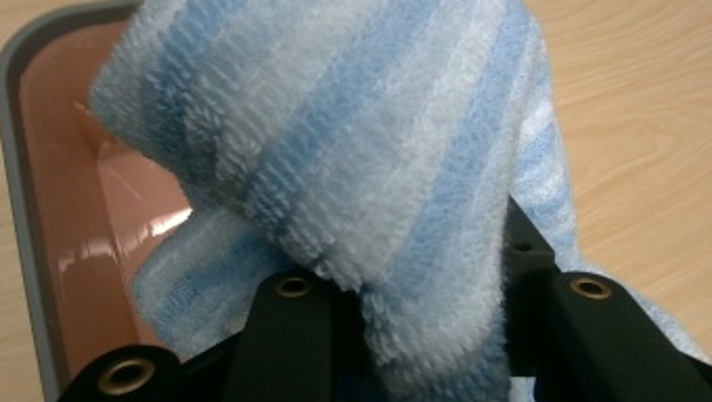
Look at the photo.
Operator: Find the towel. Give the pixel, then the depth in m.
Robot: (350, 122), 0.072 m
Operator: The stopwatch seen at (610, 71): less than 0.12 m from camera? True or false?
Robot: I'd need a view that shows the stopwatch, and this one doesn't.
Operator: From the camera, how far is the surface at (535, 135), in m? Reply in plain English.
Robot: That's 0.116 m.
